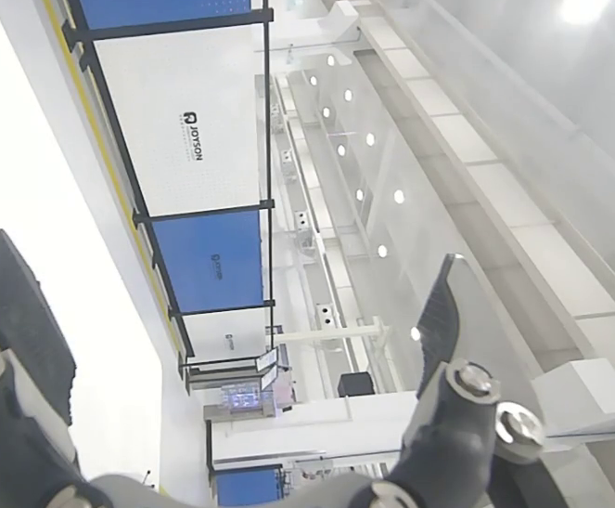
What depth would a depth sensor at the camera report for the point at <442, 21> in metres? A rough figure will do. 4.7 m.
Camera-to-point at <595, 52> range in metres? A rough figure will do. 3.4 m.
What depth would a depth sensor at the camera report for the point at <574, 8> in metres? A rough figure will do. 3.4 m.
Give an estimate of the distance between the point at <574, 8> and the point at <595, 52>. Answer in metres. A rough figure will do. 0.4 m.
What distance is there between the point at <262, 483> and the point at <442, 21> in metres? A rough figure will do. 5.1 m.
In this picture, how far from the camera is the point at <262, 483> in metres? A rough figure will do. 4.0 m.
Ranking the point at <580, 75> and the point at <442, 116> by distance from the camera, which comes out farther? The point at <442, 116>.
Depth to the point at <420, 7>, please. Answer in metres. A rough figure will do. 5.0 m.
